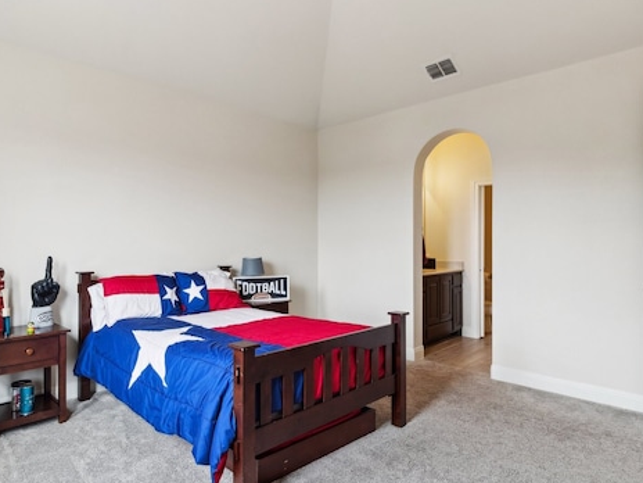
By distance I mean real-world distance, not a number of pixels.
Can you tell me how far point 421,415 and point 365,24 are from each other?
3.05 m

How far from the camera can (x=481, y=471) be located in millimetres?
2329

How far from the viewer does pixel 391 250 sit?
15.4 feet

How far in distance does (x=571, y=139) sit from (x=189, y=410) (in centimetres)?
339

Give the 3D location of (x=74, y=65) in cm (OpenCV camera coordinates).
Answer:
(-192, -136, 324)

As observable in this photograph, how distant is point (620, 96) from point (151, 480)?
3.97 meters

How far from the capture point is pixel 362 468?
2.30 metres

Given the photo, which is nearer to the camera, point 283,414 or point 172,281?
point 283,414

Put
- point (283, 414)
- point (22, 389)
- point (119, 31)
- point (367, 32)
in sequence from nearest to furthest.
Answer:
point (283, 414) < point (22, 389) < point (119, 31) < point (367, 32)

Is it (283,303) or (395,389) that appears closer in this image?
(395,389)

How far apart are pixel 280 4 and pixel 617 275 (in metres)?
3.21

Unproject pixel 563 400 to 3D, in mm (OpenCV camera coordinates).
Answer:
(1822, 1211, 3455)

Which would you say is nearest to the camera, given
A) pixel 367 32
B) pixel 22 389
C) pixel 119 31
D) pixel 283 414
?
pixel 283 414

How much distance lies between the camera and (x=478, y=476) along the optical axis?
227 cm

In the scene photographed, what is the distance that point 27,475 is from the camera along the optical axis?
207 cm

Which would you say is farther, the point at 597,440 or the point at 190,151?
the point at 190,151

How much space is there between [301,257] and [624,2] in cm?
348

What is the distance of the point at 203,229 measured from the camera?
4.11m

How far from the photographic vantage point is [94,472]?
7.01 feet

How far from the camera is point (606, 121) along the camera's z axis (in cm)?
344

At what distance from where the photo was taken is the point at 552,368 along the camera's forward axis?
3663 millimetres

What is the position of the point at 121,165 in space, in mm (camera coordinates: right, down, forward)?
(-1674, -630, 3494)

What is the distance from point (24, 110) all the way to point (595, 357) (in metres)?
4.61
